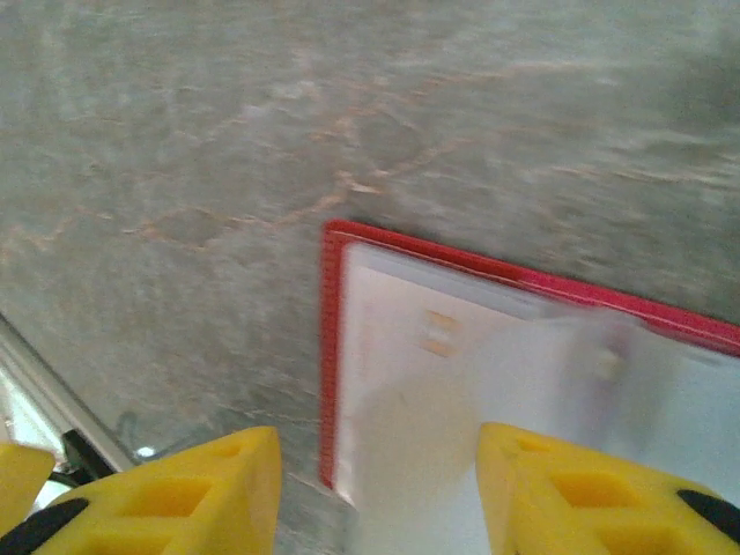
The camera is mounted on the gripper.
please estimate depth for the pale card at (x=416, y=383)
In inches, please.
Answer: 5.0 in
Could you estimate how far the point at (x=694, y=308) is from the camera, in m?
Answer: 0.088 m
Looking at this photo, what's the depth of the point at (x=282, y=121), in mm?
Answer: 140 mm
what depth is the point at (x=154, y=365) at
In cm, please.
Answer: 24.9 cm
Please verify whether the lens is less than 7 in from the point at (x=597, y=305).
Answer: Yes
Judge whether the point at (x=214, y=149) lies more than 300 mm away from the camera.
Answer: No
